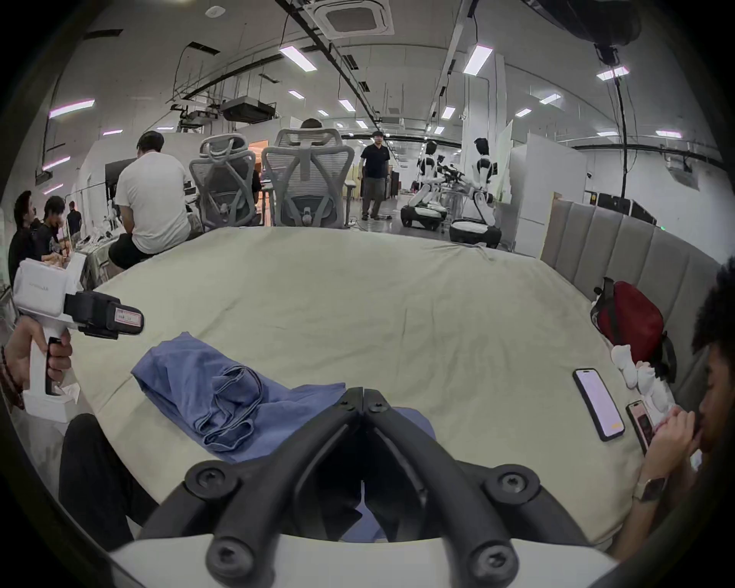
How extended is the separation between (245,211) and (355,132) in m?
6.89

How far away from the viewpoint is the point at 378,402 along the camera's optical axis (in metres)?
0.09

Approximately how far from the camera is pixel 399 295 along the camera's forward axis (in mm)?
505

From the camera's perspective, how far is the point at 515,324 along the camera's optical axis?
0.41m

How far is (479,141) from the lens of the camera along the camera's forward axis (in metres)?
2.12

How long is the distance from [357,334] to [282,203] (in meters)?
1.16

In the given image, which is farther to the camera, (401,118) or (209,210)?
(401,118)

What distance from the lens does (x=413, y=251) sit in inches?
32.17

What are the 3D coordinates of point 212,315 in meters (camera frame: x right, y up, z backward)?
(-0.329, -0.045, -0.386)

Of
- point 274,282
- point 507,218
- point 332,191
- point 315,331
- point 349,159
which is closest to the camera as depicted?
point 315,331

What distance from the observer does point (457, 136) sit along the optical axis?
5495 mm

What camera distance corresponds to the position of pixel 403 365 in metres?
0.32

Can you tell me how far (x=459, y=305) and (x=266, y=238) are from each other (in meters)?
0.85

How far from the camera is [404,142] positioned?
239.13 inches

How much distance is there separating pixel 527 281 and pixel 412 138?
7465 mm

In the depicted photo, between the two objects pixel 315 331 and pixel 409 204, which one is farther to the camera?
pixel 409 204

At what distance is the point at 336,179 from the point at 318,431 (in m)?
1.28

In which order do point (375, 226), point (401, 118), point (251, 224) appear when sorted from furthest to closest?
point (401, 118) > point (375, 226) > point (251, 224)

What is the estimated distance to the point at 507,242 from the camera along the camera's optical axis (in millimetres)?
2726

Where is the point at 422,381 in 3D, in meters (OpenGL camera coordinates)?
(0.078, -0.124, -0.288)

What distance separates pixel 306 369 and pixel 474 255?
0.81m

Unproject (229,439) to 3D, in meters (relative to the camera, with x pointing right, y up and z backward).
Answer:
(-0.139, -0.146, -0.158)

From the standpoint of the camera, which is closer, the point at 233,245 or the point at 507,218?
the point at 233,245
